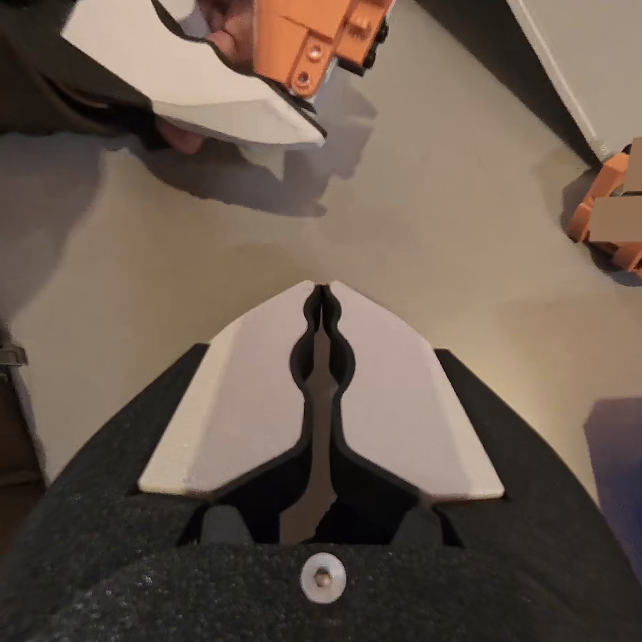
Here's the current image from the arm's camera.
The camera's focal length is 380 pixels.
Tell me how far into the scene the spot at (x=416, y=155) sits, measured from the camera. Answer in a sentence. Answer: Along the camera's viewing axis, the spot at (x=416, y=155) is 0.204m out.
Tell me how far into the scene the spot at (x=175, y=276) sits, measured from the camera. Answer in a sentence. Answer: Along the camera's viewing axis, the spot at (x=175, y=276) is 0.222m out.
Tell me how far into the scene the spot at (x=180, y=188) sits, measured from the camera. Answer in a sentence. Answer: Along the camera's viewing axis, the spot at (x=180, y=188) is 0.230m out.
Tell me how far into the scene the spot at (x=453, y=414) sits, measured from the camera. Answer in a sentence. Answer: Along the camera's viewing axis, the spot at (x=453, y=414) is 0.079m out.
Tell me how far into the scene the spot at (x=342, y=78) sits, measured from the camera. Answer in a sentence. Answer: Along the camera's viewing axis, the spot at (x=342, y=78) is 0.219m out.
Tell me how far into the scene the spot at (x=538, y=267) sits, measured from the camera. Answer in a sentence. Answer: Along the camera's viewing axis, the spot at (x=538, y=267) is 0.184m out.
